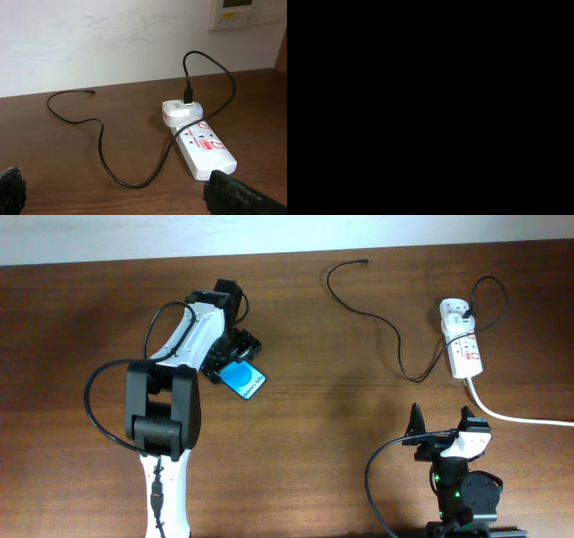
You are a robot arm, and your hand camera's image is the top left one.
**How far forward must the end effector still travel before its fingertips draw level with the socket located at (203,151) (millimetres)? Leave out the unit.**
174

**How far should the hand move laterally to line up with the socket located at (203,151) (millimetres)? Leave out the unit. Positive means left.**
-134

